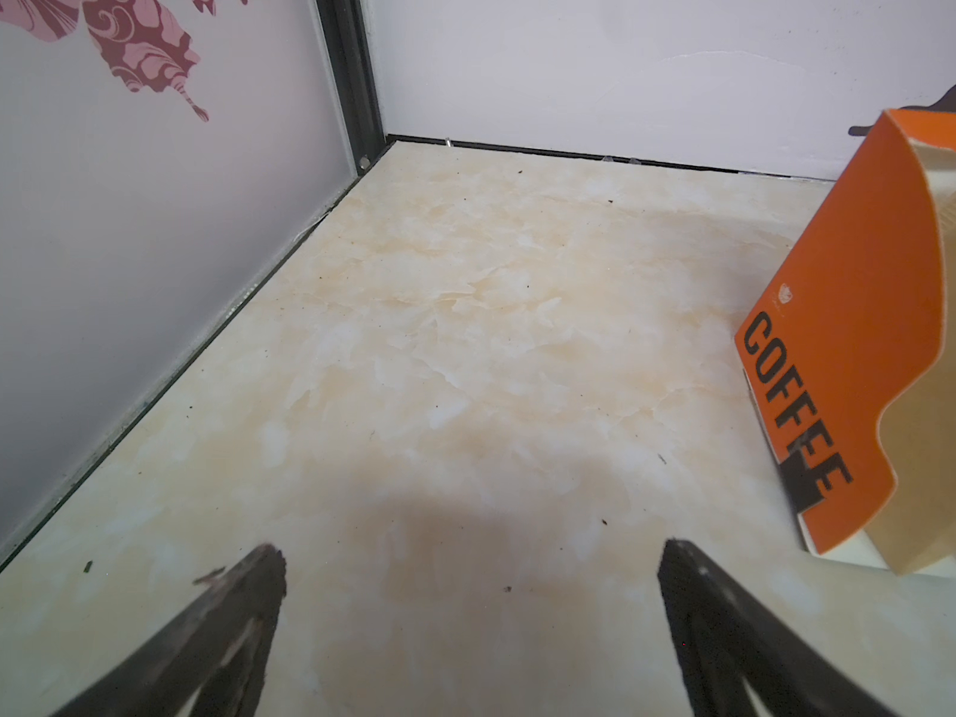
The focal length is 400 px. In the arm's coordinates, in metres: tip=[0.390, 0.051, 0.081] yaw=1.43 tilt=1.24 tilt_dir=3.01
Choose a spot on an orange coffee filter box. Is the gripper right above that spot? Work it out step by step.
Orange coffee filter box: pixel (886, 339)
Going straight down, the gripper lands at: (473, 640)
Gap right in the picture ≈ 0.142 m
Gap up in the picture ≈ 0.064 m
Picture right, in the arm's axes = (cos(yaw), sin(yaw)) = (cos(1.43), sin(1.43)) = (0.140, 0.990)
Picture up, in the arm's axes = (-sin(yaw), cos(yaw)) = (-0.990, 0.140)
Move = gap right × picture right + gap up × picture up = 0.142 × (0.140, 0.990) + 0.064 × (-0.990, 0.140) = (-0.043, 0.150) m
Goal = tip + move = (0.390, 0.051) + (-0.043, 0.150) = (0.347, 0.201) m
Distance to move = √((-0.043)² + 0.150²) = 0.156 m
Lined up (within 0.02 m)? 0.156 ≥ 0.02, so no
